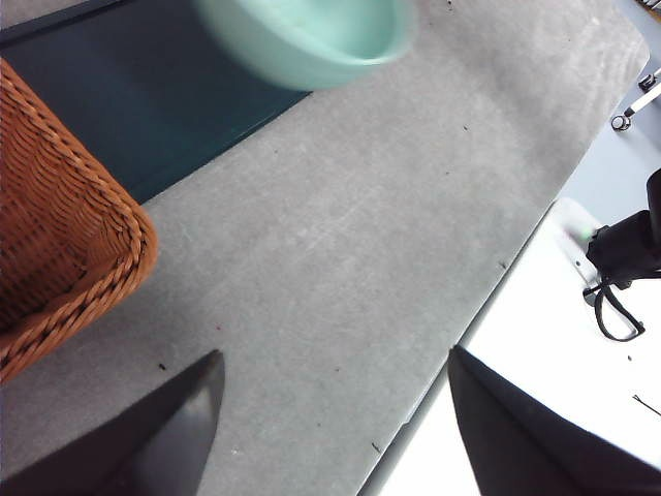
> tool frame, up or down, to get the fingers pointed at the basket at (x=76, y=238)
Down.
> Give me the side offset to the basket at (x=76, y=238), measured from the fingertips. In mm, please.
Left by 164mm.
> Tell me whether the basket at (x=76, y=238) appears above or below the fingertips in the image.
Above.
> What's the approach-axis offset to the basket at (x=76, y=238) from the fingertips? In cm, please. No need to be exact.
~17cm.
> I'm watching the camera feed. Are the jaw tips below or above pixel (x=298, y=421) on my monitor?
Above.
